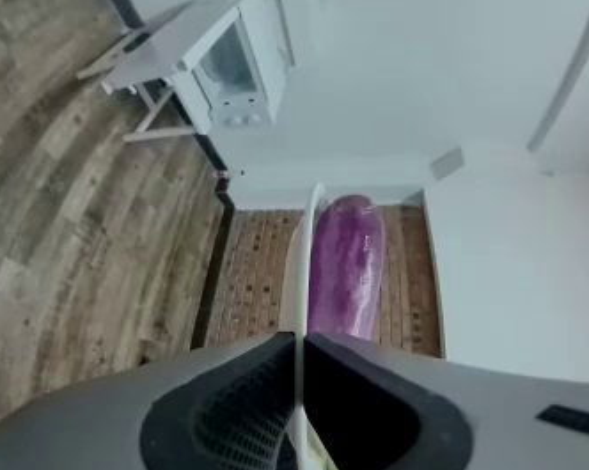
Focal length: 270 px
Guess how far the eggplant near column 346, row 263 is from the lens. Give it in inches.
5.8
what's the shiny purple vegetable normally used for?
cooking and eating
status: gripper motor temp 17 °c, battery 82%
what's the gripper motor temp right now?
the gripper motor is at 17 °c.
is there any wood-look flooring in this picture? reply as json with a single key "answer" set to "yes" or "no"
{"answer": "yes"}
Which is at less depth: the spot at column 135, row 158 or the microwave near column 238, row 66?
microwave near column 238, row 66
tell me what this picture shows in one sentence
a gripper with black fingers holds a thin white object next to a shiny purple eggplant, with white walls, a brick-patterned area, wood-look flooring and a white box-shaped appliance behind.
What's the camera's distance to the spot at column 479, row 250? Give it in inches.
52.7
